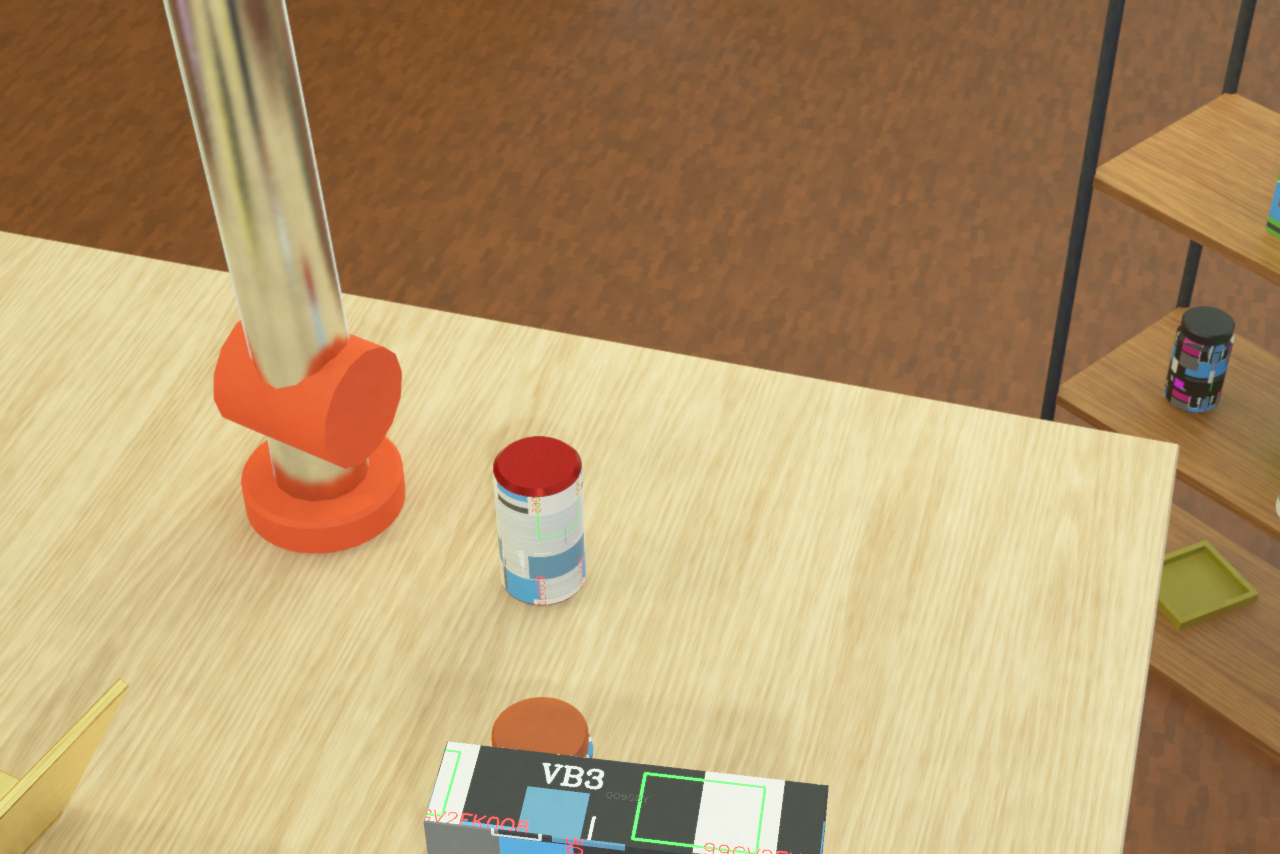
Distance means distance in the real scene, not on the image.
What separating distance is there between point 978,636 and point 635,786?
0.521 meters

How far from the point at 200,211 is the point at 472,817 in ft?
7.357

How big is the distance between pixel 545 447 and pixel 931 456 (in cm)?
35.6

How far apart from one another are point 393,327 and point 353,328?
0.036m

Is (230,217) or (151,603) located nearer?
(230,217)

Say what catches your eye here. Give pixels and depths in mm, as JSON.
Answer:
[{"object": "can", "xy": [540, 519], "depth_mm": 1443}]

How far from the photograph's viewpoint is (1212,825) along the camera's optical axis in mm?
2186

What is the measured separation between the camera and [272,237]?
4.494ft

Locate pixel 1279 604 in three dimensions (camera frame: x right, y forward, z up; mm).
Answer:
(787, 2422, -219)

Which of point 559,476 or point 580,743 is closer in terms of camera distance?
point 580,743

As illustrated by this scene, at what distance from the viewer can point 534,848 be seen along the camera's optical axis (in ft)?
3.322

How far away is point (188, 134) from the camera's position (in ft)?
10.736

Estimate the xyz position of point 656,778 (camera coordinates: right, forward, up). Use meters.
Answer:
(0.009, 1.031, -0.184)

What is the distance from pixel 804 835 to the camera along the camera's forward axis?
1.003 metres

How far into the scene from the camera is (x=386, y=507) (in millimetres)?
1556

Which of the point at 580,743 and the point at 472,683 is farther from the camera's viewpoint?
the point at 472,683

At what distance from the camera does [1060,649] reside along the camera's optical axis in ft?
4.820

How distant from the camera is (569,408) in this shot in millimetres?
1683
